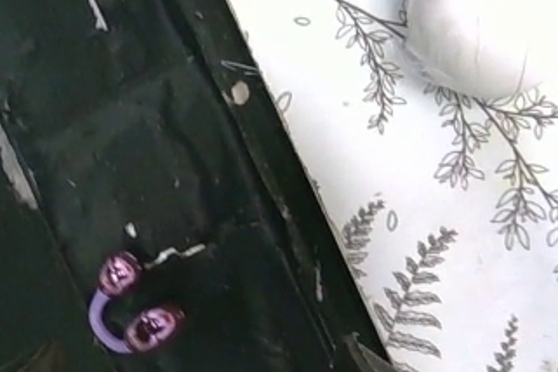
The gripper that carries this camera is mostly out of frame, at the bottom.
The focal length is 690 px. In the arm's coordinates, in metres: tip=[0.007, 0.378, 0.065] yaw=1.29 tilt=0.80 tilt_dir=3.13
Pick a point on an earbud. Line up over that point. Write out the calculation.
Earbud: at (159, 324)
Where the gripper would land: (246, 318)
Offset right in the image ≈ -0.024 m
Offset up in the image ≈ -0.002 m
Image right, in the arm's axes = (cos(yaw), sin(yaw)) = (cos(1.29), sin(1.29)) = (0.277, 0.961)
Image up, in the arm's axes = (-sin(yaw), cos(yaw)) = (-0.961, 0.277)
Move = offset right * image right + offset up * image up = -0.024 * (0.277, 0.961) + (-0.002) * (-0.961, 0.277) = (-0.005, -0.024) m
Goal = tip + move = (0.007, 0.378) + (-0.005, -0.024) = (0.002, 0.354) m
Distance to move = sqrt((-0.005)^2 + (-0.024)^2) = 0.025 m
Lined up before moving (within 0.02 m)? 0.025 >= 0.02, so no
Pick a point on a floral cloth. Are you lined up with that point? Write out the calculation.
Floral cloth: at (553, 277)
Where the gripper would land: (246, 318)
Offset right in the image ≈ 0.081 m
Offset up in the image ≈ 0.015 m
Image right, in the arm's axes = (cos(yaw), sin(yaw)) = (cos(1.29), sin(1.29)) = (0.277, 0.961)
Image up, in the arm's axes = (-sin(yaw), cos(yaw)) = (-0.961, 0.277)
Move = offset right * image right + offset up * image up = 0.081 * (0.277, 0.961) + 0.015 * (-0.961, 0.277) = (0.008, 0.082) m
Goal = tip + move = (0.007, 0.378) + (0.008, 0.082) = (0.015, 0.460) m
Distance to move = sqrt(0.008^2 + 0.082^2) = 0.082 m
Lined up (within 0.02 m)? 0.082 >= 0.02, so no
